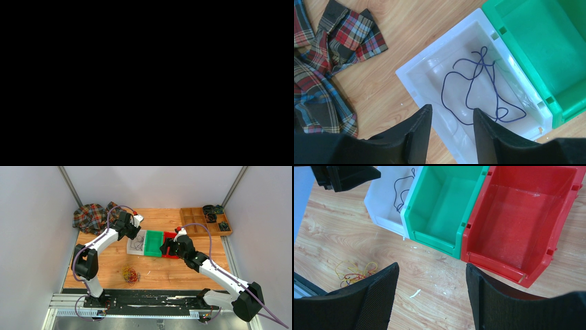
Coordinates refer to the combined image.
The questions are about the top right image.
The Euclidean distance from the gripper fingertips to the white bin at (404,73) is 3.0 in.
